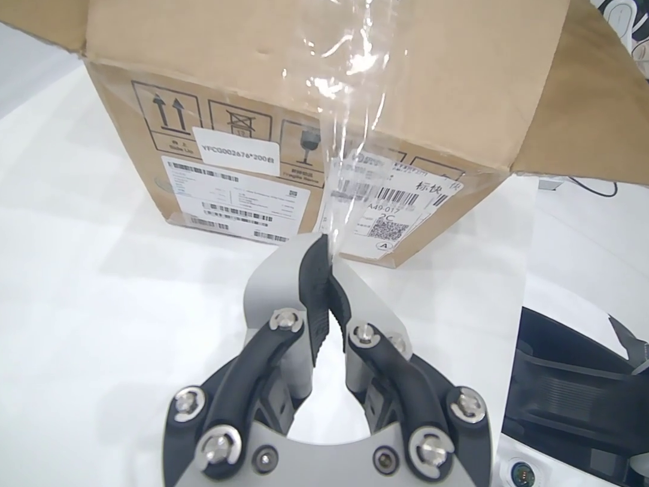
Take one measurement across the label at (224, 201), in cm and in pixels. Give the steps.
True span ≈ 10.3 cm
Edge pixels: (173, 189), (301, 220)
Span in the image = sqrt((301 - 173)^2 + (220 - 189)^2) = 132 px
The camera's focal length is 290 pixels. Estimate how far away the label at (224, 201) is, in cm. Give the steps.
Distance from the camera = focal length * true span / span in the image = 290 * 10.3 / 132 = 22.6 cm
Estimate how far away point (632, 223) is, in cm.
149.2
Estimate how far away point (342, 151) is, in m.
0.145
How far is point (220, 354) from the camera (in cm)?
23.9
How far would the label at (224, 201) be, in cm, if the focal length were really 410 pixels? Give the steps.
Distance from the camera = focal length * true span / span in the image = 410 * 10.3 / 132 = 32.0 cm
